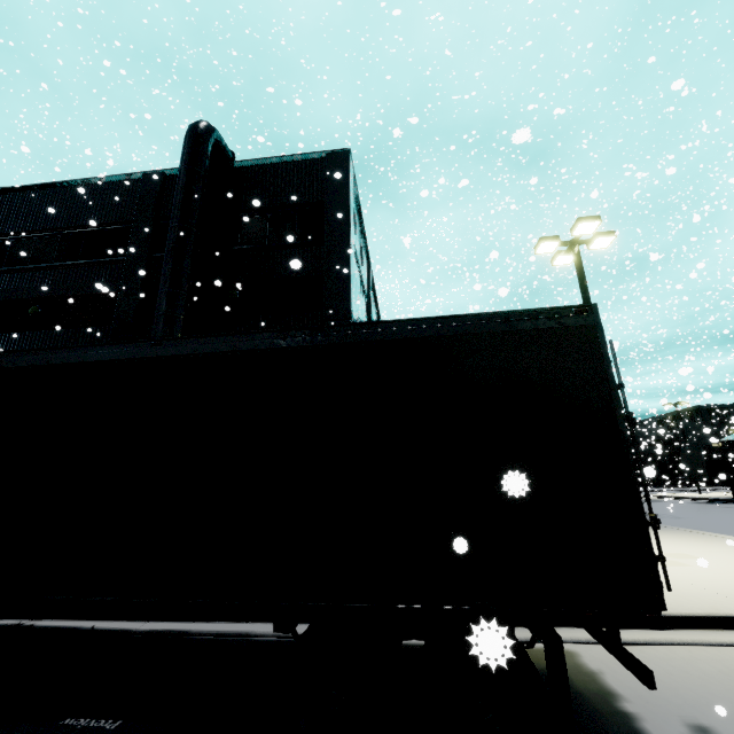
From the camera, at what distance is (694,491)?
169 ft

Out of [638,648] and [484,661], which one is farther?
[638,648]

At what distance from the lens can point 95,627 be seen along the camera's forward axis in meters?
6.17

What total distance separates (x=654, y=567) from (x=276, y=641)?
17.1 ft

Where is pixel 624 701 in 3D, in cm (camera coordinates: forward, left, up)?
(392, -275, -357)

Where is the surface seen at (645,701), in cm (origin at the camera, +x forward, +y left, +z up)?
(392, -297, -357)

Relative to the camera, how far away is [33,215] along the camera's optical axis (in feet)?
52.5

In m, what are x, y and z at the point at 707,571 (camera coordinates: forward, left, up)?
(8.08, -7.48, -4.51)

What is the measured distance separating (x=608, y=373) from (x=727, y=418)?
10136cm

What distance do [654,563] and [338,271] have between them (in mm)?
11877

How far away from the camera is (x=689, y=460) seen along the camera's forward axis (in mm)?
31812

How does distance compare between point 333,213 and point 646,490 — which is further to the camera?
point 333,213

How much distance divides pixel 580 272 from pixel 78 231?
64.6ft

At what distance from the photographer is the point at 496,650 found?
1.44 metres

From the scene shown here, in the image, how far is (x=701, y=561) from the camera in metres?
7.16

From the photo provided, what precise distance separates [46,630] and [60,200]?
17.3 meters

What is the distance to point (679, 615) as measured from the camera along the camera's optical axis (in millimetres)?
5594

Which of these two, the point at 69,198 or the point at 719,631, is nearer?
the point at 719,631

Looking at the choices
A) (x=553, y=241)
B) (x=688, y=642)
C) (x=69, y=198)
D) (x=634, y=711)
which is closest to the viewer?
(x=634, y=711)

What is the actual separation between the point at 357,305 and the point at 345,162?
18.8 ft

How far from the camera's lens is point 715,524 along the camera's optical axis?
1752 cm

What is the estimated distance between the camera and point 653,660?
4.80 m

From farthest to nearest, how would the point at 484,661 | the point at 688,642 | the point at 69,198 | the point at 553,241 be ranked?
1. the point at 69,198
2. the point at 553,241
3. the point at 688,642
4. the point at 484,661
